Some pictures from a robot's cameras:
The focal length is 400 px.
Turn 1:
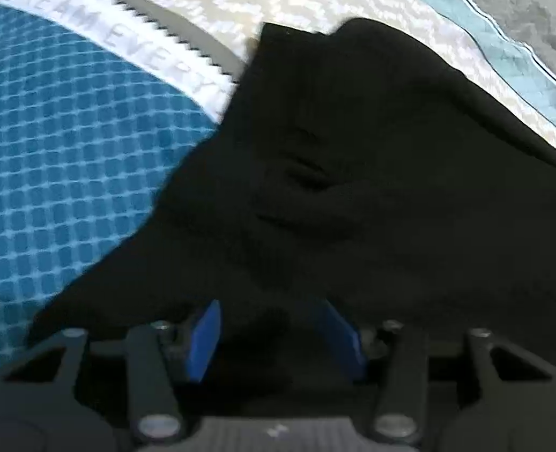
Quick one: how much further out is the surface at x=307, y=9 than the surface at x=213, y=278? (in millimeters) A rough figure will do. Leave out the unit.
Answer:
114
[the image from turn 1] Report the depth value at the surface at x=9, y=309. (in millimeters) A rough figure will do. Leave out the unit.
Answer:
164
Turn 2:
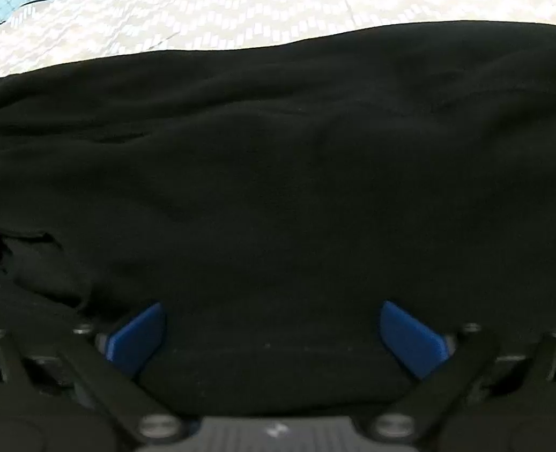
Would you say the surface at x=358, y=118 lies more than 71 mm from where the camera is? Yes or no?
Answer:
yes
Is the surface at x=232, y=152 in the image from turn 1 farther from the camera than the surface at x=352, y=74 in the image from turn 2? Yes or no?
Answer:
yes
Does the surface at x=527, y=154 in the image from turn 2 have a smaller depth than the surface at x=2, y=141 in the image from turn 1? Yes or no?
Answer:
yes
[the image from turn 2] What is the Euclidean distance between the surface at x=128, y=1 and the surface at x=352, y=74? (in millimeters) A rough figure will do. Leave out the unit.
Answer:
292
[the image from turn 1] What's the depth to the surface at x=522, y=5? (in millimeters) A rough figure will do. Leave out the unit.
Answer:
457
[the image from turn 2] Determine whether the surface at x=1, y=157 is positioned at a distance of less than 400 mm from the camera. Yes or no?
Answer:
yes
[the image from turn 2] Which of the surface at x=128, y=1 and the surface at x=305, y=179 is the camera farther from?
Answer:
surface at x=128, y=1
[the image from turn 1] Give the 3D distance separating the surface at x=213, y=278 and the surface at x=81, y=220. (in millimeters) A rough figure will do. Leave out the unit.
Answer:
78
